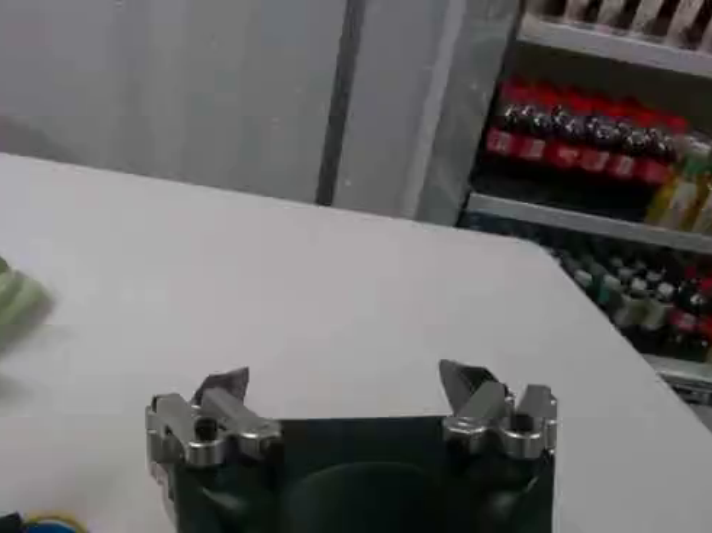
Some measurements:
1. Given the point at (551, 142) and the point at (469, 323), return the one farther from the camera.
the point at (551, 142)
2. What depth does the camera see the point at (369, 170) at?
170 centimeters
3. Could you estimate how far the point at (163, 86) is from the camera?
158 centimeters
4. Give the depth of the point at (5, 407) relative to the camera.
26 centimeters
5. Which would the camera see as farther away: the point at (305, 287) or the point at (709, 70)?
the point at (709, 70)
